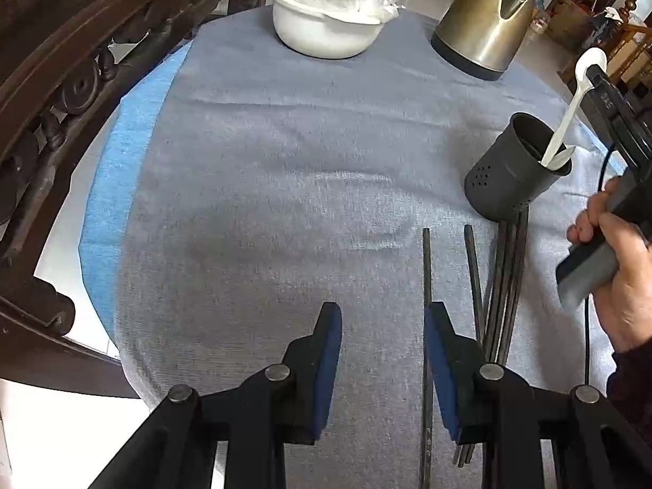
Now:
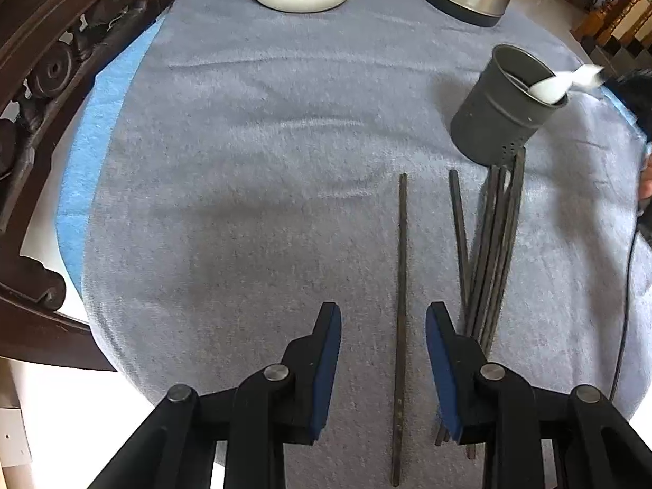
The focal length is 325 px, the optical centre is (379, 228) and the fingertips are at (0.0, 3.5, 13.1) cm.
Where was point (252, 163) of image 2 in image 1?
[289, 211]
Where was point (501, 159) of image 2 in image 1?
[509, 215]
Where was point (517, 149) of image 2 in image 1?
[523, 207]
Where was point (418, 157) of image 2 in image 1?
[438, 213]
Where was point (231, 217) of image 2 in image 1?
[271, 263]
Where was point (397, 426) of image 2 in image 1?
[426, 452]
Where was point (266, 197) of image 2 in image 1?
[305, 246]
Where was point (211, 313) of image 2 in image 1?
[256, 355]
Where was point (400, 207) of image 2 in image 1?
[424, 259]
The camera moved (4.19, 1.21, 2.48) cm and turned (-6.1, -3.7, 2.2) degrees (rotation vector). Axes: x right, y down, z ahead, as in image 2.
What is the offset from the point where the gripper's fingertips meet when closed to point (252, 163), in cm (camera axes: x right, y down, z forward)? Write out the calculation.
Match in image 1: (289, 211)
Lens distortion: too large to triangulate
Depth ≈ 23.9 cm
Right of the camera ≈ -10.1 cm
Down from the camera ≈ -5.1 cm
From the fingertips = (right, down, depth) - fingertips = (-10.1, -5.1, 23.9) - (0.0, 3.5, 13.1) = (-10.1, -8.6, 10.8) cm
Between the fingers? no
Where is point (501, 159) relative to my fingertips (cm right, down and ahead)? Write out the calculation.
Match in image 1: (509, 215)
Lens distortion: small
Corrected for the turn = (509, 215) rotated by (6.1, 3.7, -2.2) degrees = (534, 174)
Disparity in x = 534 - 501 = 33 px
Pixels from centre = 534 - 379 = 155 px
Depth = (focal length * move right - pixels from centre * move ahead) / disparity = (325 * 4.19 - 155 * 2.48) / 33 = (1361.75 - 384.4) / 33 = 977.35 / 33 = 29.6 cm
Right of the camera ≈ 11.8 cm
Down from the camera ≈ -6.7 cm
From the fingertips = (right, down, depth) - fingertips = (11.8, -6.7, 29.6) - (0.0, 3.5, 13.1) = (11.8, -10.2, 16.5) cm
Between the fingers? no
